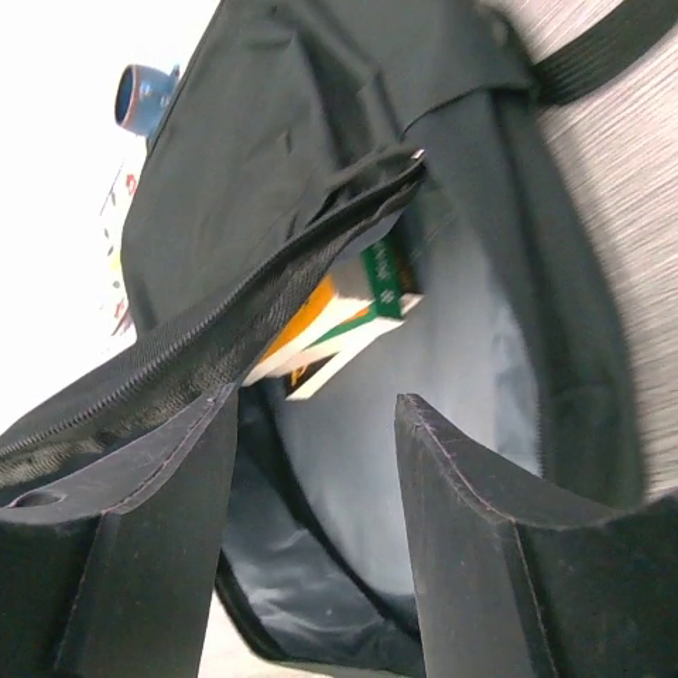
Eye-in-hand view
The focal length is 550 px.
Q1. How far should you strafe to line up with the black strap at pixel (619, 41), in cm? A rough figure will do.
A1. 13 centimetres to the right

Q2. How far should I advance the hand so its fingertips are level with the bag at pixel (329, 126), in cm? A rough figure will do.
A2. 21 centimetres

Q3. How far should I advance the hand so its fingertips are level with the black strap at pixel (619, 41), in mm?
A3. 169 millimetres

